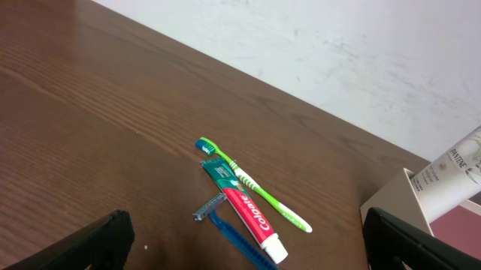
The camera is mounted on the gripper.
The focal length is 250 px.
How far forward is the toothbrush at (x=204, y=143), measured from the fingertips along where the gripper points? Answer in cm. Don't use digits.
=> Twenty-two centimetres.
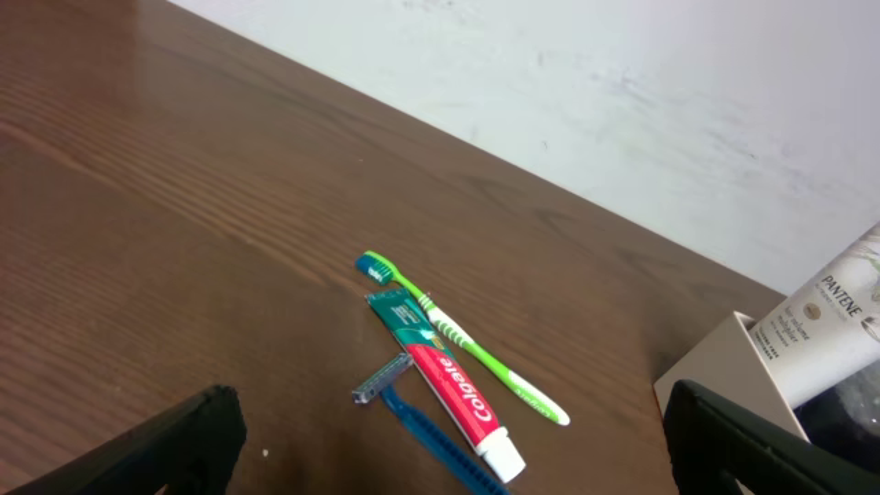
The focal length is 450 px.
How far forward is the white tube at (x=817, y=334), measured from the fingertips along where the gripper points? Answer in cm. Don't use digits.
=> Fourteen centimetres.
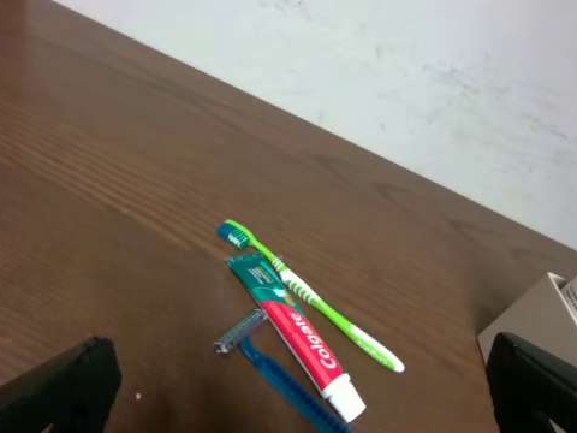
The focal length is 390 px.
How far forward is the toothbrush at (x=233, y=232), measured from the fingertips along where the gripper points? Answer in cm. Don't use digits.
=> Twenty-two centimetres.
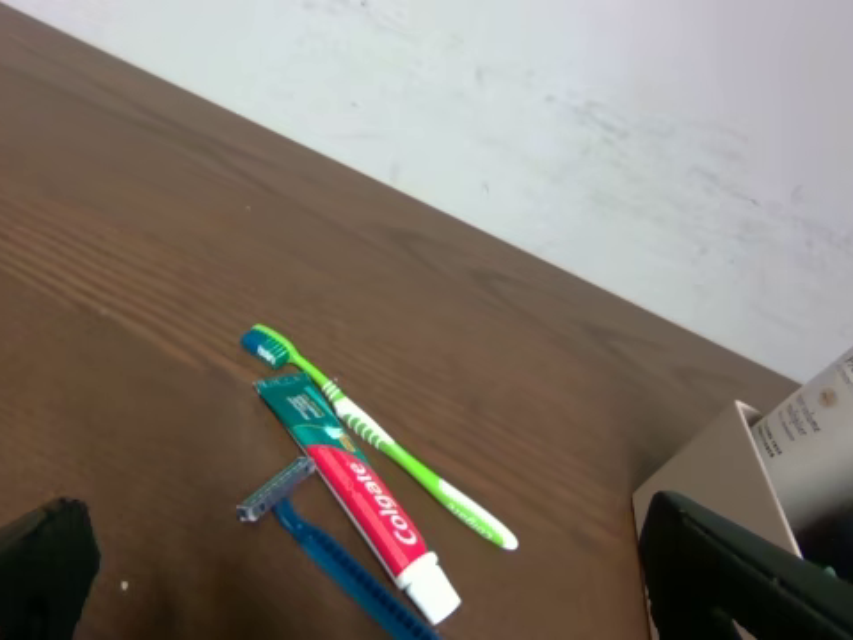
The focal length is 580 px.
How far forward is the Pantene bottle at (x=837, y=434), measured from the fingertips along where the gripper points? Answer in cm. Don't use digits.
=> Thirteen centimetres.
